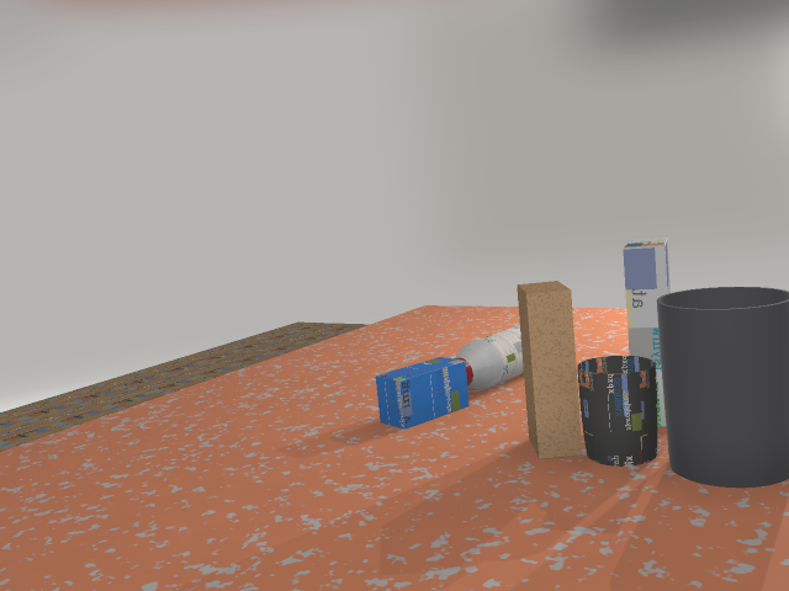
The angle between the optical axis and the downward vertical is 82 deg.
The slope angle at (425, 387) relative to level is 90 deg.
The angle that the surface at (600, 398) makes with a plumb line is 1 deg.
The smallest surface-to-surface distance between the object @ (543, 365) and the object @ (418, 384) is 0.11 m.
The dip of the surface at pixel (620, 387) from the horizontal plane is 90 deg.
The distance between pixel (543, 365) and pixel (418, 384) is 0.15 m.
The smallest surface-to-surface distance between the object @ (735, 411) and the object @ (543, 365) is 0.06 m.
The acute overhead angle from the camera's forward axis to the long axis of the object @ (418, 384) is 51 deg.
